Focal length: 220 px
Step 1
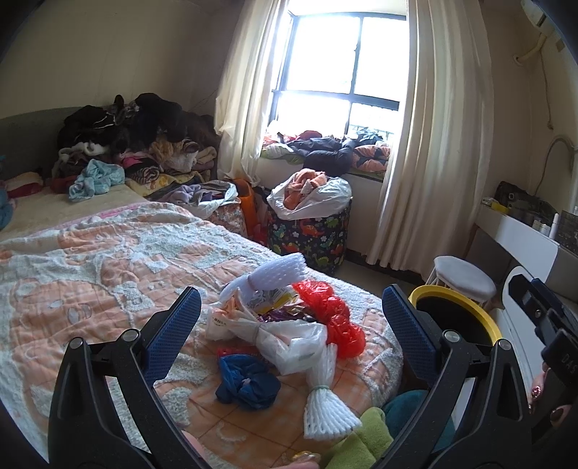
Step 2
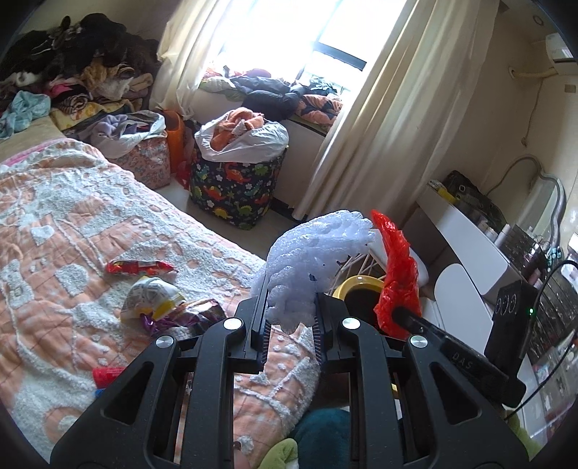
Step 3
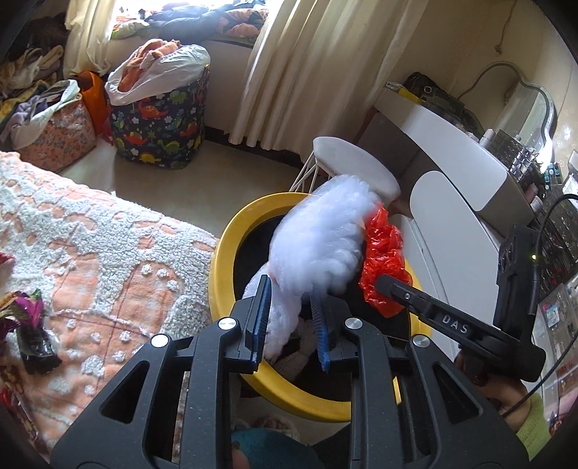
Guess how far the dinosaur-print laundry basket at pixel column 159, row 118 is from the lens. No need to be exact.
I'd estimate 740 mm.
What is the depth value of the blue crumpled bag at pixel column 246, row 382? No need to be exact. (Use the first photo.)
Approximately 195 mm.
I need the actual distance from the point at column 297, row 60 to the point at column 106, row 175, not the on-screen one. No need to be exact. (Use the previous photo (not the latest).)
Best guess: 2059 mm.
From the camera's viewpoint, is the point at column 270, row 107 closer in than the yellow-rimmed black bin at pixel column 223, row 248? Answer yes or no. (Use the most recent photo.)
no
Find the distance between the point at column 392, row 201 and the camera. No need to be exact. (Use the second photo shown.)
The camera is 1225 mm from the point at column 392, row 201.
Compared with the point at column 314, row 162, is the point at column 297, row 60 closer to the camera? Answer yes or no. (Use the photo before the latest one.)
no
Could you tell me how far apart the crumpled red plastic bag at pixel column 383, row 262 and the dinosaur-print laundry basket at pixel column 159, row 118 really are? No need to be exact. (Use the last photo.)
Approximately 975 mm.
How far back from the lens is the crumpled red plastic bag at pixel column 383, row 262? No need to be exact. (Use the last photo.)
That's 199 mm.
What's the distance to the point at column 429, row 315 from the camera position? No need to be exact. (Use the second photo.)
The point at column 429, row 315 sits about 687 mm away.
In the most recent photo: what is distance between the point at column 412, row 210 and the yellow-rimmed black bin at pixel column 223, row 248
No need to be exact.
Roughly 642 mm in a straight line.
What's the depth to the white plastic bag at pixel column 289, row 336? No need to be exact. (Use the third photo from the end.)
I'd say 219 mm.
